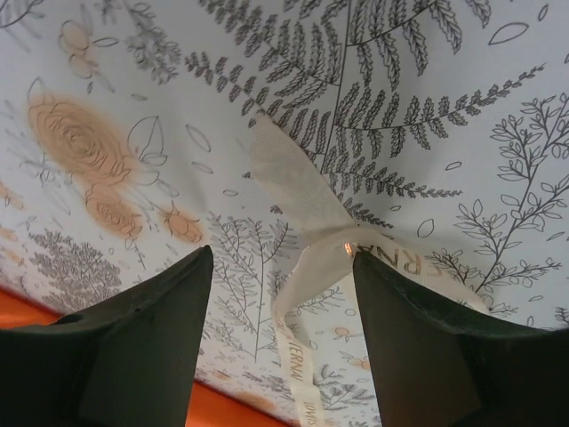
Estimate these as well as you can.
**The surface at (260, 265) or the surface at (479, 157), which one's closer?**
the surface at (479, 157)

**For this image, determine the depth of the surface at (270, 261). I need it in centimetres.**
about 17.2 cm

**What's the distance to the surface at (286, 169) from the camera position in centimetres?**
about 13.0 cm

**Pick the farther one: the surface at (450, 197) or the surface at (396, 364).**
the surface at (450, 197)

